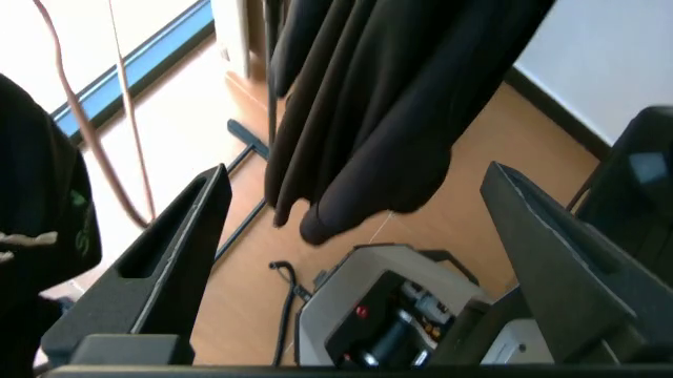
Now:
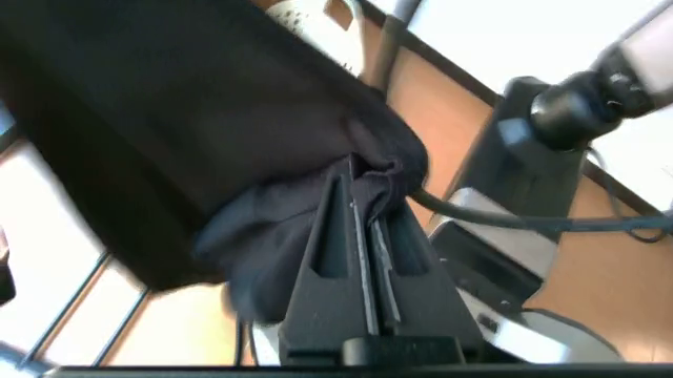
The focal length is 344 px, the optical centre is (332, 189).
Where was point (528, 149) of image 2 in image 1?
[661, 188]
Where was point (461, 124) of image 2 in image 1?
[536, 151]
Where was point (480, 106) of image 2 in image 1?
[559, 134]
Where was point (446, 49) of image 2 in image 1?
[529, 71]
